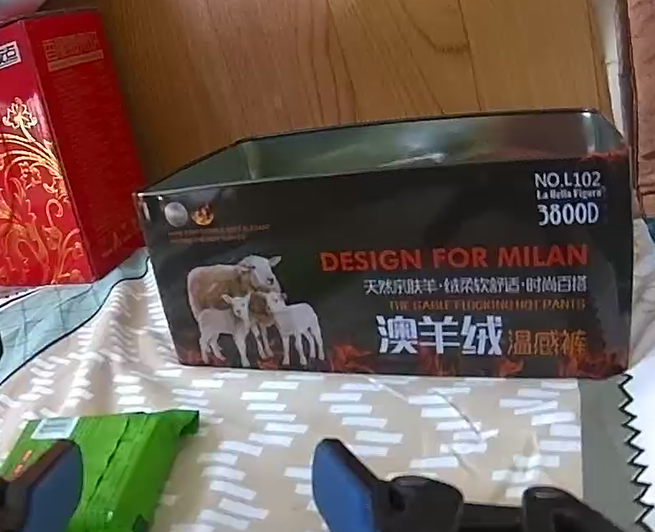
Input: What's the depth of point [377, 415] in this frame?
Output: Somewhere near 21.5 centimeters.
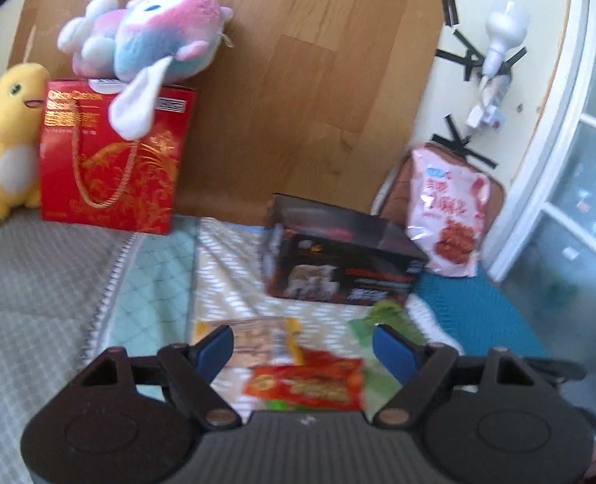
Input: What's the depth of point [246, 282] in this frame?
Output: Somewhere near 33.4 centimeters.
